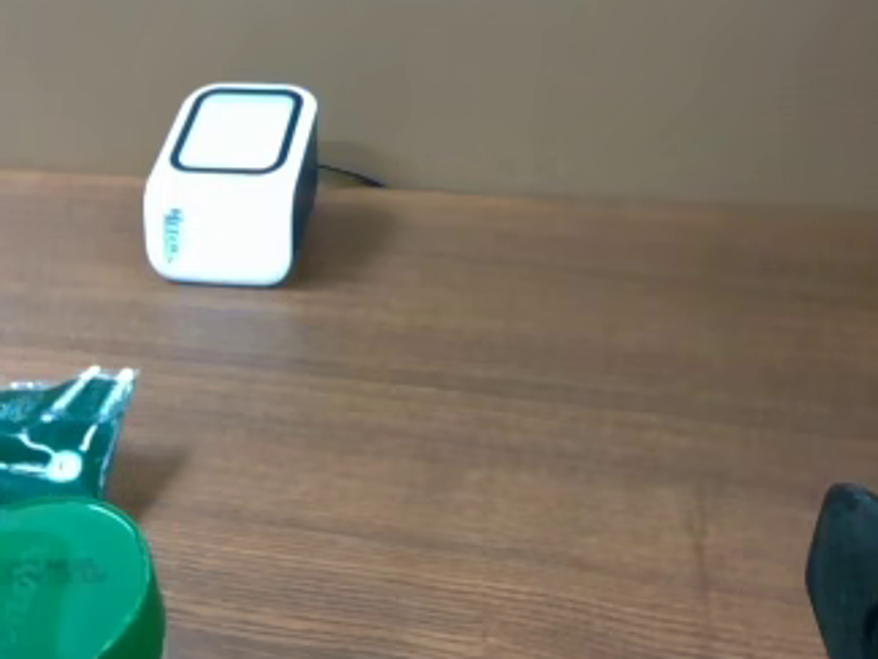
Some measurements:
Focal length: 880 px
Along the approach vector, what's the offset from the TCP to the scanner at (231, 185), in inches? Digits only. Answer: 15.7
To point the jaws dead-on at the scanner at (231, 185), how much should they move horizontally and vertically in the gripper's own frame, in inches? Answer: 3.7 to the left and 5.2 down
